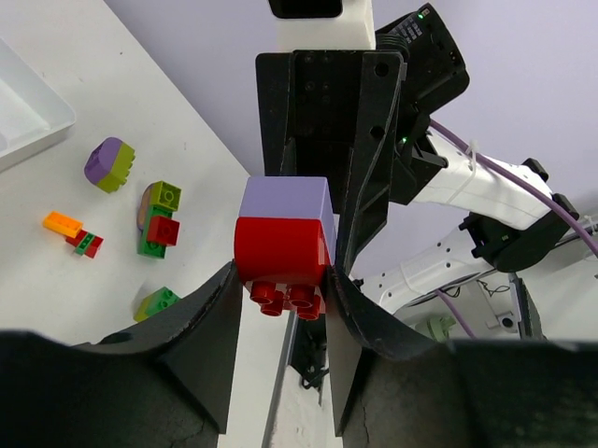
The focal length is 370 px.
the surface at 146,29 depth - 0.687 m
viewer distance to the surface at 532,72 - 0.622 m
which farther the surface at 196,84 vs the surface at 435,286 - the surface at 196,84
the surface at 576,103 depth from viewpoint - 0.637 m
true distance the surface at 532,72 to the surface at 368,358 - 0.748 m
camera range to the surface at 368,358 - 0.053 m
